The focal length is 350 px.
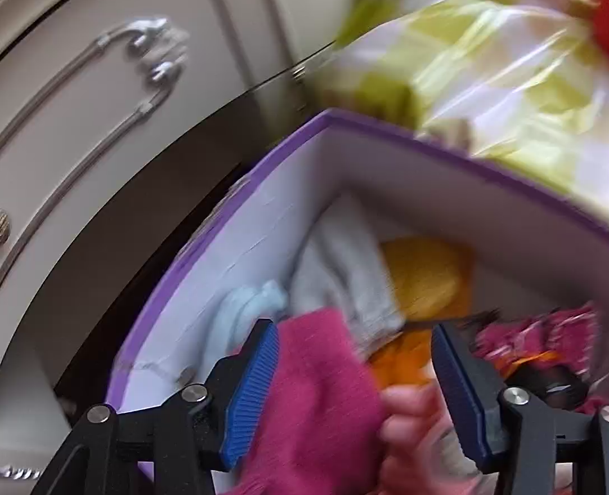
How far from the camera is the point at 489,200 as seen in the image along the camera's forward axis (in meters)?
0.193

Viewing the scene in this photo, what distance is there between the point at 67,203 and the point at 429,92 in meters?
0.276

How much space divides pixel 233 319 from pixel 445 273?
0.491ft

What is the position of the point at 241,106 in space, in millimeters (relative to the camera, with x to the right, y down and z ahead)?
(-58, -121, 283)

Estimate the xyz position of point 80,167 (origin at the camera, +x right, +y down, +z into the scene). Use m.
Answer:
(-0.170, -0.056, 0.216)

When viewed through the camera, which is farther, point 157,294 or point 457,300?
point 457,300

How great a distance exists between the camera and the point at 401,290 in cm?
23.2

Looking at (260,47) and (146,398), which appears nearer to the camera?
(146,398)

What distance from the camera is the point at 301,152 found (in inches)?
9.15

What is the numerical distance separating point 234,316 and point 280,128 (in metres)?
0.187

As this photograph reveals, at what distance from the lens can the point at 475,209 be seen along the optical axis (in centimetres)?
20.6

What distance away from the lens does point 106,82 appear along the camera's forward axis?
192 mm

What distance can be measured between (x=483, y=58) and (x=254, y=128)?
20.9 centimetres

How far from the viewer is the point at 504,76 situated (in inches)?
8.36

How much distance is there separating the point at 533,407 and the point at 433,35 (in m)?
0.254

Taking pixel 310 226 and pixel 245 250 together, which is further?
pixel 310 226

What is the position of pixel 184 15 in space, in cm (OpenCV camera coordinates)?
(-9.1, -15.9, 19.3)

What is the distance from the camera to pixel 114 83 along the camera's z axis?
19.7 cm

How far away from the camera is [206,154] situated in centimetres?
31.0

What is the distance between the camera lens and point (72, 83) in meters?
0.174

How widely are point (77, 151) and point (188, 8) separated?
12.7 centimetres
